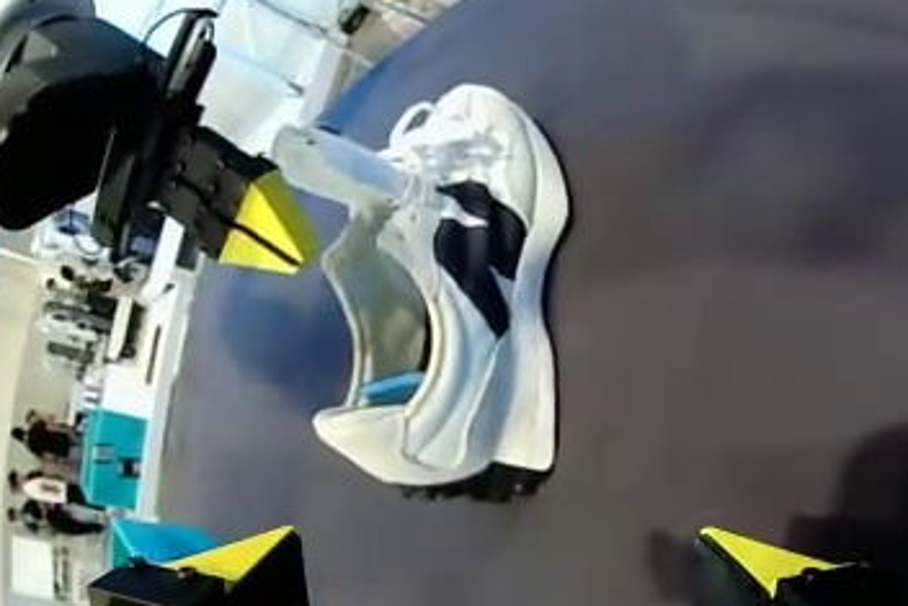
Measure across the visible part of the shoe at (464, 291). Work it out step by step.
Real span ≈ 12.2 cm
Endpoints: (335, 285), (543, 295)
Span in pixels = √((543 − 335)² + (295 − 285)²) = 208 px
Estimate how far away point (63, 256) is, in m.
3.060
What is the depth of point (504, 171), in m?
0.323
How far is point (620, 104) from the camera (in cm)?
33.4
